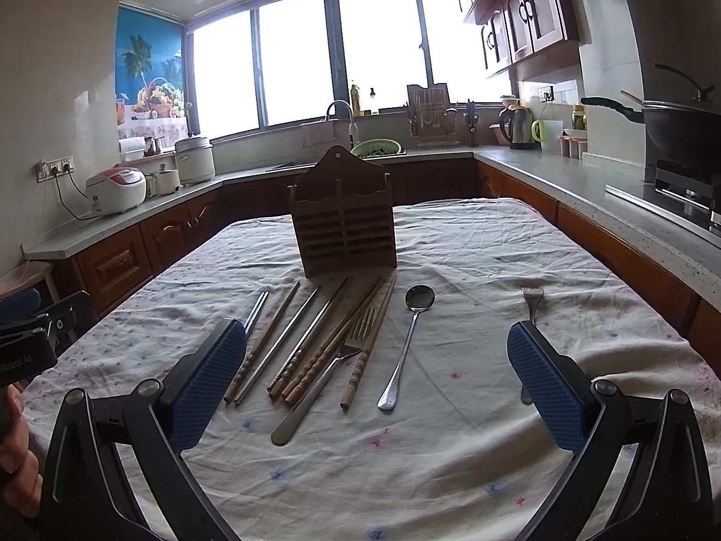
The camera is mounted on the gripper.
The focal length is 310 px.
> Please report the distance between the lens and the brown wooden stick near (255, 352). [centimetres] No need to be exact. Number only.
29
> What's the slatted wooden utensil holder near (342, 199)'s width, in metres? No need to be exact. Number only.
0.14
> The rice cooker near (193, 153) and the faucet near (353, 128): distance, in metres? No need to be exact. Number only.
1.05
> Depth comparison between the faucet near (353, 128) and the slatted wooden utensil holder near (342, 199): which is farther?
faucet
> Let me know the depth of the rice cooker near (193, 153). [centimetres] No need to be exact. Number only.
167
